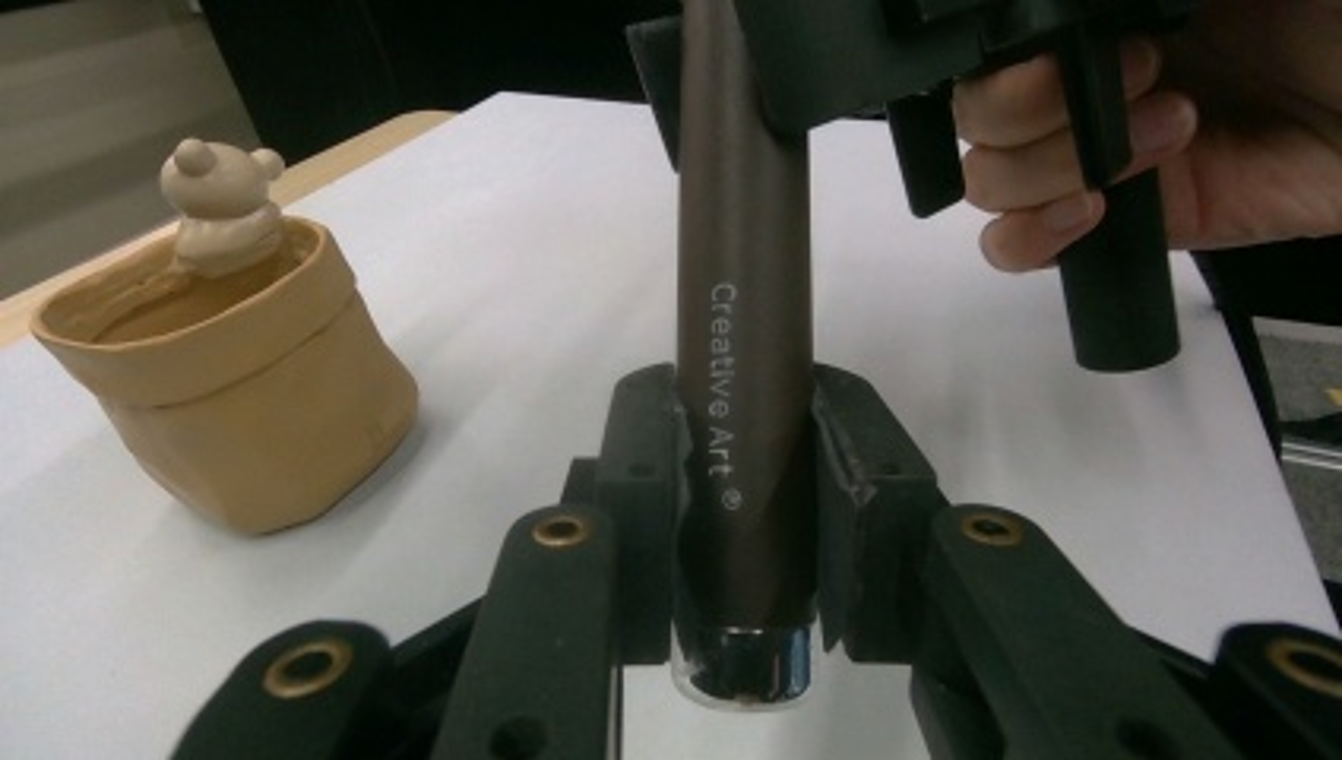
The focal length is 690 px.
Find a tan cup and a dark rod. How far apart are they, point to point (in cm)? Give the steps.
Tan cup: at (257, 397), depth ≈ 18.7 cm
Dark rod: at (742, 324), depth ≈ 8.1 cm
Difference across the image ≈ 12.2 cm
Depth difference = 18.7 − 8.1 = 10.6 cm
Total distance = √(difference across the image² + depth difference²) = √(12.2² + 10.6²) = 16.2 cm
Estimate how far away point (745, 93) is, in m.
0.087
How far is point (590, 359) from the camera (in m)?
0.282
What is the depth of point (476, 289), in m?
0.329
